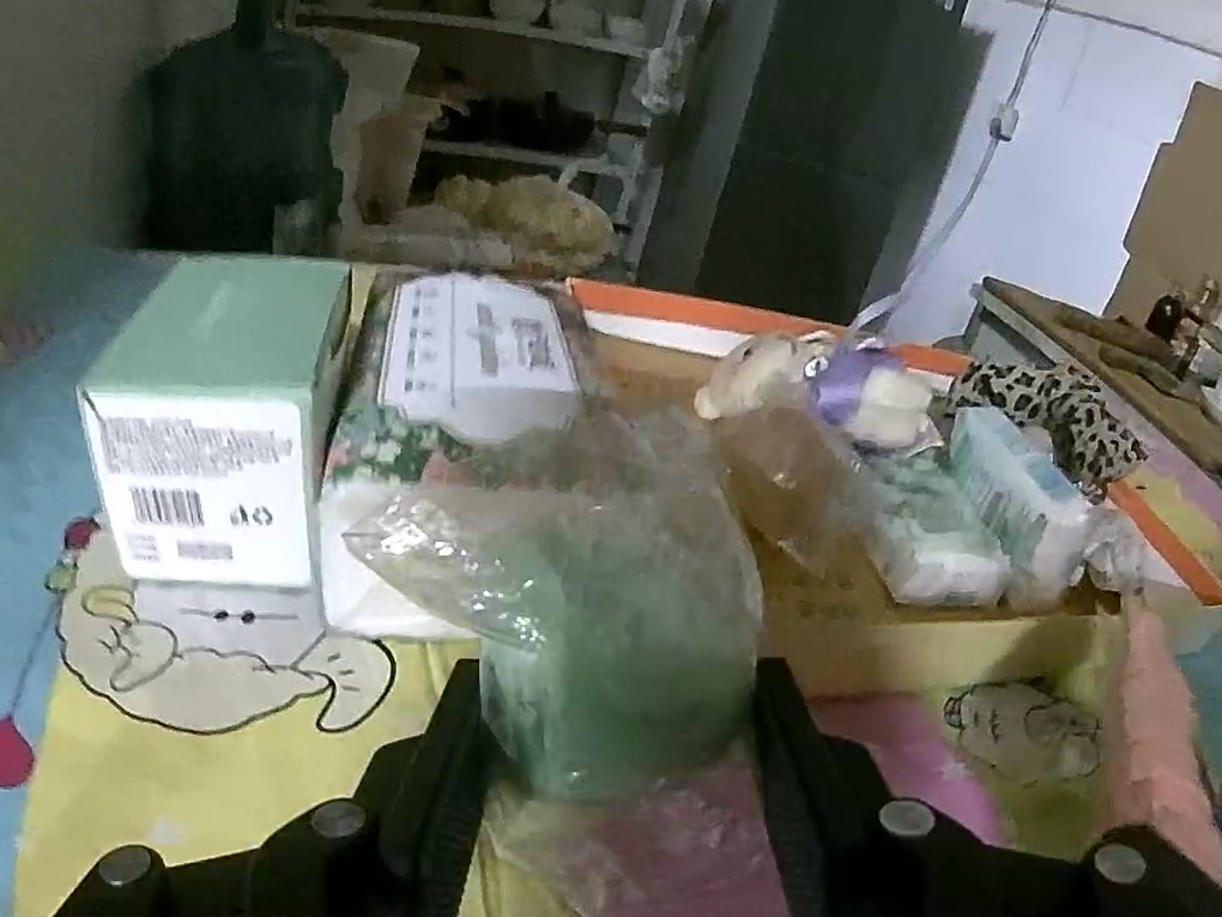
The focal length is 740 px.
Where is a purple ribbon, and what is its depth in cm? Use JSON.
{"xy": [826, 382], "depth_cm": 29.2}
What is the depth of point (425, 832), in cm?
7.6
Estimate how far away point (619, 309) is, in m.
0.368
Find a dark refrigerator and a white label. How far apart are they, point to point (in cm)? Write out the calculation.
Dark refrigerator: pixel (826, 107), depth: about 175.7 cm
White label: pixel (466, 382), depth: about 20.0 cm
Difference across the image: about 116.2 cm
Depth difference = 175.7 - 20.0 = 155.7 cm
Total distance = sqrt(difference across the image^2 + depth difference^2) = sqrt(116.2^2 + 155.7^2) = 194.3 cm
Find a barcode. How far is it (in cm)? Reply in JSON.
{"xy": [168, 507], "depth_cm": 17.1}
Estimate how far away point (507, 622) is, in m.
0.096
